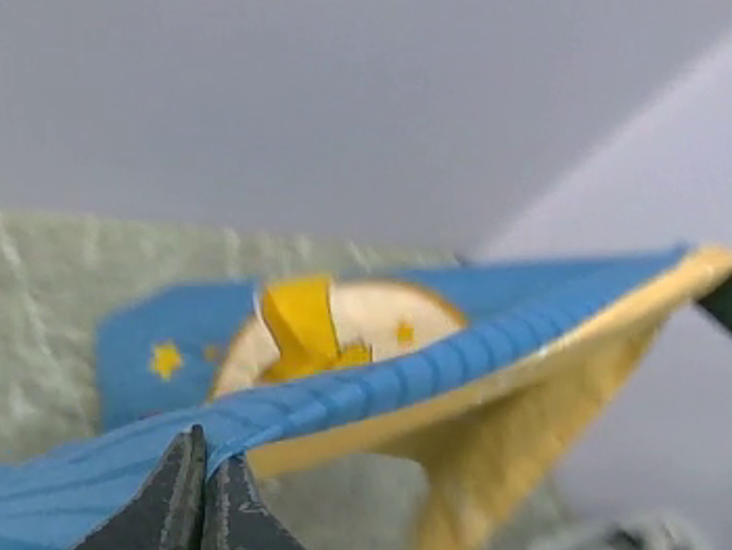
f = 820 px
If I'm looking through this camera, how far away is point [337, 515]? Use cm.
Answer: Roughly 71.6 cm.
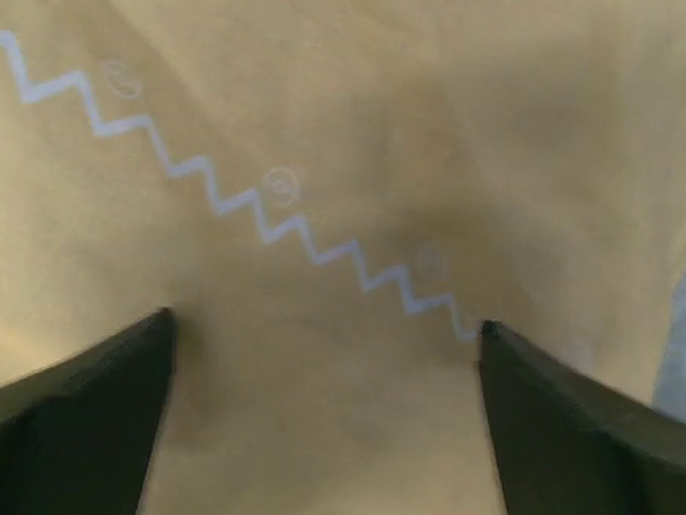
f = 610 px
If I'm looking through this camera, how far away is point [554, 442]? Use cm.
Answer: Roughly 8.6 cm.
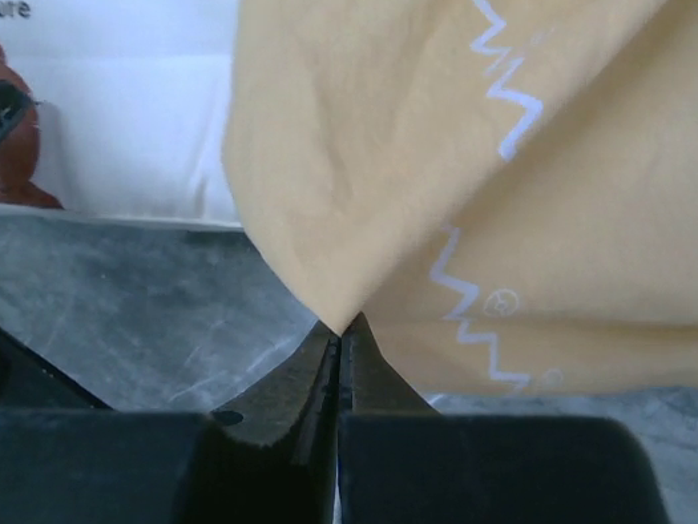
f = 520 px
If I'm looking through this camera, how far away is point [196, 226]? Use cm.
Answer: Roughly 27.5 cm.
